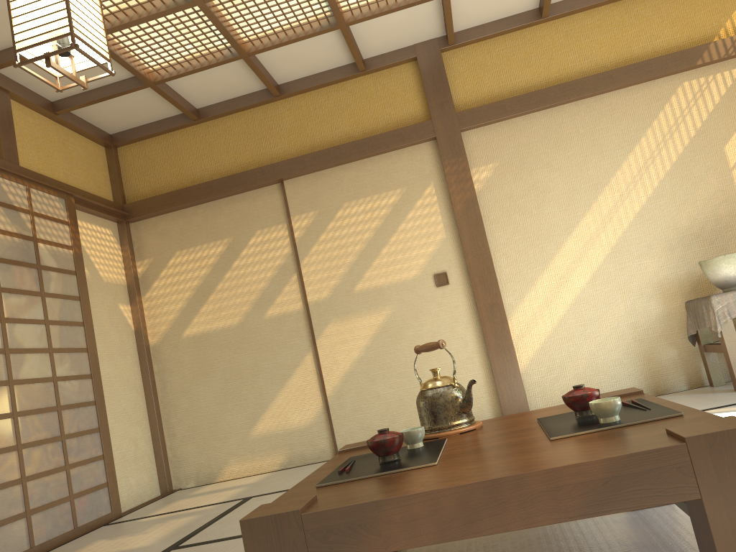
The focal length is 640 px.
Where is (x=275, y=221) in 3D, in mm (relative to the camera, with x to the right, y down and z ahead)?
(-748, -446, 5165)

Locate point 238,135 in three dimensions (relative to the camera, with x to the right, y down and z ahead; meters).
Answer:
(-1.07, -1.16, 5.27)

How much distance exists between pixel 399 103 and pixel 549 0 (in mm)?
1309

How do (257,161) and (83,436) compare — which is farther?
(257,161)

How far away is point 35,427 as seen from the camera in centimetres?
370

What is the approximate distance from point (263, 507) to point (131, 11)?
3.42m

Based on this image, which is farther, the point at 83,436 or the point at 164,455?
the point at 164,455

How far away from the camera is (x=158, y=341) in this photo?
524 centimetres

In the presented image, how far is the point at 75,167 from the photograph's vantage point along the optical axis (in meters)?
4.91

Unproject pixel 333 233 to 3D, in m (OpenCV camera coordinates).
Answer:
(-0.28, -0.33, 5.04)

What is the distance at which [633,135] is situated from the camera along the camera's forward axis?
15.4 feet

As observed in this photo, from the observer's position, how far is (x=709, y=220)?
14.9 ft

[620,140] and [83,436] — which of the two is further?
[620,140]

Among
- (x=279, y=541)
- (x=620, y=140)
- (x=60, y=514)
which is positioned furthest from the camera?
(x=620, y=140)

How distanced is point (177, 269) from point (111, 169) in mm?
1024

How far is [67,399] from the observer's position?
4030 mm

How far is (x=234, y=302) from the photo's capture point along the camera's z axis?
5157 millimetres

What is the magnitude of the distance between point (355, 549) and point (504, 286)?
3.68m

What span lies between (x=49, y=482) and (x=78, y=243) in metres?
1.66

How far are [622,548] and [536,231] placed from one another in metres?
3.31

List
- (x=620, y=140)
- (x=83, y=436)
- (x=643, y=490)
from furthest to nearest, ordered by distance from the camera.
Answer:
(x=620, y=140) → (x=83, y=436) → (x=643, y=490)

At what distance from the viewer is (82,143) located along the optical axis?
5.08 m

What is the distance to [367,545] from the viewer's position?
4.07 feet
